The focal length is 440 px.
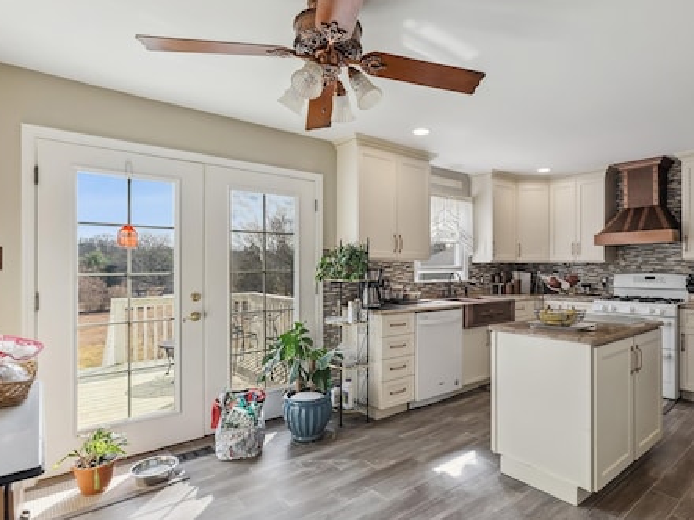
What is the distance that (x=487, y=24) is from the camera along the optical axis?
2030 millimetres

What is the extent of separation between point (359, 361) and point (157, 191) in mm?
2049

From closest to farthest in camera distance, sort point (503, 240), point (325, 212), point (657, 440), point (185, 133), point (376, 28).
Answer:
point (376, 28) → point (657, 440) → point (185, 133) → point (325, 212) → point (503, 240)

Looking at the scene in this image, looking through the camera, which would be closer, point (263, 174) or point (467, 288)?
point (263, 174)

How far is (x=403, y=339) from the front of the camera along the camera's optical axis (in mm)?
3821

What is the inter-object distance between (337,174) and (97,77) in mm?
1896

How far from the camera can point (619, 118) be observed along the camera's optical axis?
3168mm

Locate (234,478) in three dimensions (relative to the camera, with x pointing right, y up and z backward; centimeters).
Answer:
(-67, -133, -275)

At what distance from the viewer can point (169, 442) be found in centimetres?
326

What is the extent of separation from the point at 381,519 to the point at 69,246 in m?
2.44

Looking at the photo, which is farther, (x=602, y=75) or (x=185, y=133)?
(x=185, y=133)

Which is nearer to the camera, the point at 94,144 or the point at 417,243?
the point at 94,144

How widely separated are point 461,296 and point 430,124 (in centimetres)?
236

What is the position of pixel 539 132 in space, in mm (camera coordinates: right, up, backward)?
(1649, 1087, -3576)

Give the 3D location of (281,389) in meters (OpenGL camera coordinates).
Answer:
(-0.53, -1.09, -3.77)

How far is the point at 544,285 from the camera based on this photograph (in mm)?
5436

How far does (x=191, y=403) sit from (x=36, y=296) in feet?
3.91

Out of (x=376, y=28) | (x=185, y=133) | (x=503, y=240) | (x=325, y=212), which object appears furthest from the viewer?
(x=503, y=240)

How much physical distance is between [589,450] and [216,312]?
105 inches

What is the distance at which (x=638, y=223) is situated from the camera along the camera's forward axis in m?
4.30

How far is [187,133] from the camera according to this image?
337 cm

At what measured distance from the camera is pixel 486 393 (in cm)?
424

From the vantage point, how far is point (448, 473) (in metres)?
2.65
